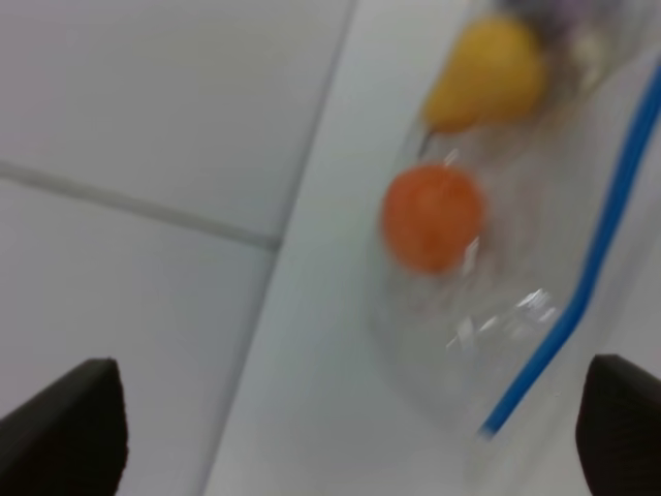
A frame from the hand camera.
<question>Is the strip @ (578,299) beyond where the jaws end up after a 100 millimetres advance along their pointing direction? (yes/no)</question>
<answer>yes</answer>
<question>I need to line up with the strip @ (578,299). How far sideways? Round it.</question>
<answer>right by 15 centimetres</answer>
